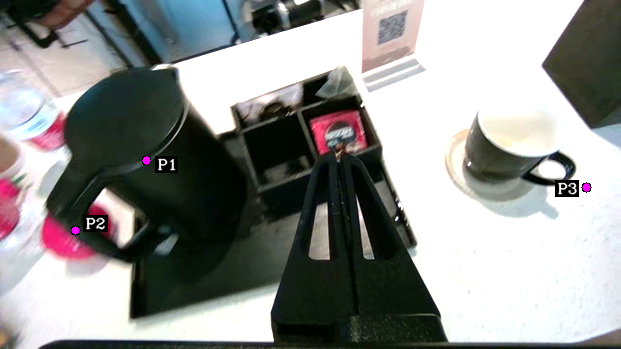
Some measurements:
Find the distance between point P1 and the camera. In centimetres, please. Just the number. 26.9
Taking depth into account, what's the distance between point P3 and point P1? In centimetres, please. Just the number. 51.0
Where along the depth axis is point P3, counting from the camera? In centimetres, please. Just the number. 40.2
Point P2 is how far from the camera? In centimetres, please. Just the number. 27.0
